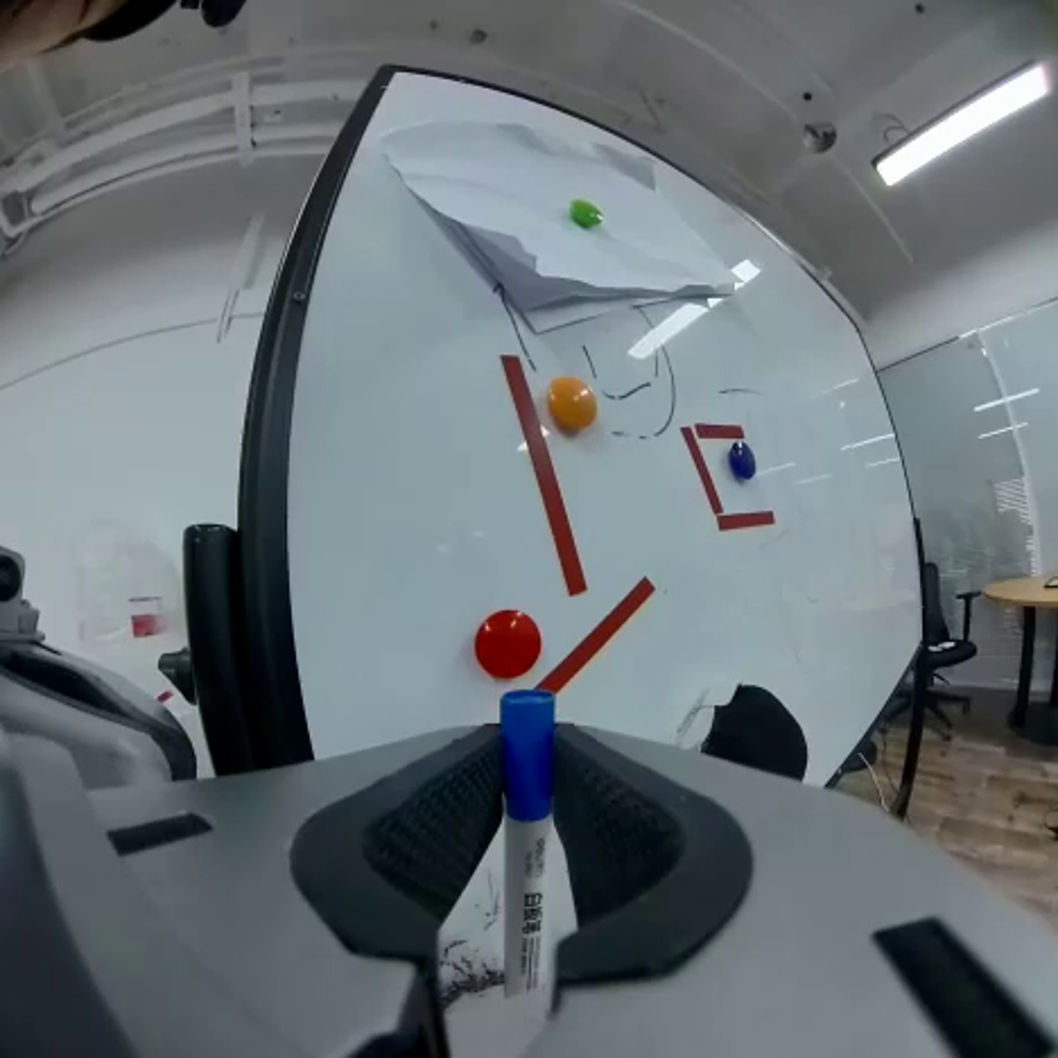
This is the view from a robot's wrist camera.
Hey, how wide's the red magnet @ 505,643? 0.030 m
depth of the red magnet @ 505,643 0.144 m
